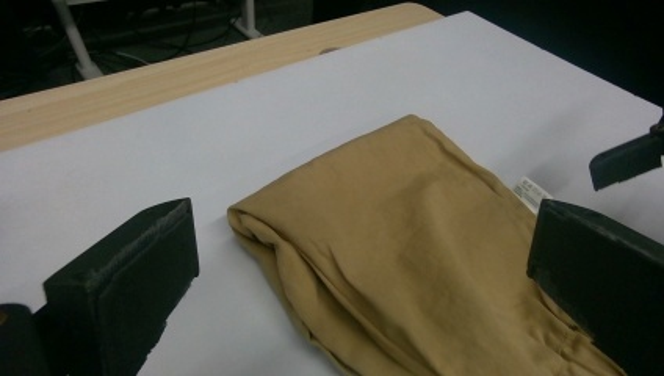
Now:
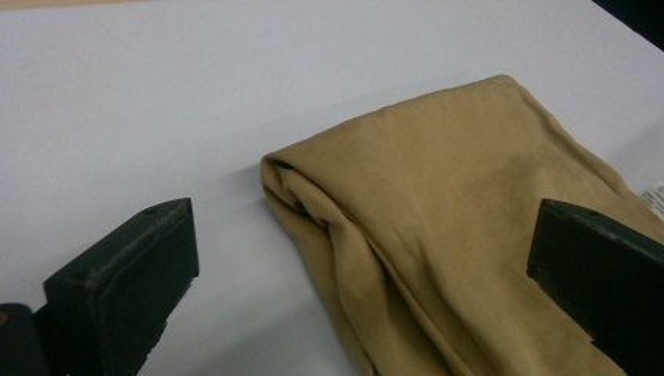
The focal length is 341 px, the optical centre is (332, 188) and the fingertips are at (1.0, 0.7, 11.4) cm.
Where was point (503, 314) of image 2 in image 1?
[397, 287]
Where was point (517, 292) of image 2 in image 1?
[408, 272]
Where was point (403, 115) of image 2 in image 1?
[327, 161]
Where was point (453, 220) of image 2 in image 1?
[366, 229]
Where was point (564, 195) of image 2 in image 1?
[451, 198]
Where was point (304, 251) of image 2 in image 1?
[262, 266]
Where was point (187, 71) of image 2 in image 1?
[174, 155]
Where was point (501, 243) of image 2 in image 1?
[399, 240]
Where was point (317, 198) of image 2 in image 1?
[262, 229]
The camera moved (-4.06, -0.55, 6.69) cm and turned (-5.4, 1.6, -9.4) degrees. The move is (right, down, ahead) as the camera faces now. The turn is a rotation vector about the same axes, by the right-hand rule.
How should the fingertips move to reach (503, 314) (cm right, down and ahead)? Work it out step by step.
Match in image 1: (397, 287)
Lens distortion: small
Corrected for the turn = (397, 287) rotated by (5.4, -1.6, 9.4) degrees = (372, 261)
Parallax in x = 372 - 503 = -131 px
Pixels from centre = 372 - 332 = 40 px
Depth = (focal length * move right - pixels from centre * move ahead) / parallax = (341 * (-4.06) - 40 * 6.69) / (-131) = (-1384.46 - 267.6) / (-131) = -1652.06 / (-131) = 12.6 cm
Right of the camera = (x - centre x) * depth / focal length = (503 - 332) * 12.6 / 341 = 6.3 cm
Down from the camera = (y - centre y) * depth / focal length = (314 - 188) * 12.6 / 341 = 4.7 cm
From the fingertips = (right, down, depth) - fingertips = (6.3, 4.7, 12.6) - (1.0, 0.7, 11.4) = (5.3, 4.0, 1.2) cm
Is that point where the fingertips would close? no
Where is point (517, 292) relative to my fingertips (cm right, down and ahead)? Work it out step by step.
Match in image 1: (408, 272)
Lens distortion: small
Corrected for the turn = (408, 272) rotated by (5.4, -1.6, 9.4) degrees = (385, 249)
Parallax in x = 385 - 517 = -132 px
Pixels from centre = 385 - 332 = 53 px
Depth = (focal length * move right - pixels from centre * move ahead) / parallax = (341 * (-4.06) - 53 * 6.69) / (-132) = (-1384.46 - 354.57) / (-132) = -1739.03 / (-132) = 13.2 cm
Right of the camera = (x - centre x) * depth / focal length = (517 - 332) * 13.2 / 341 = 7.2 cm
Down from the camera = (y - centre y) * depth / focal length = (292 - 188) * 13.2 / 341 = 4.0 cm
From the fingertips = (right, down, depth) - fingertips = (7.2, 4.0, 13.2) - (1.0, 0.7, 11.4) = (6.2, 3.3, 1.8) cm
Is that point where the fingertips would close? no
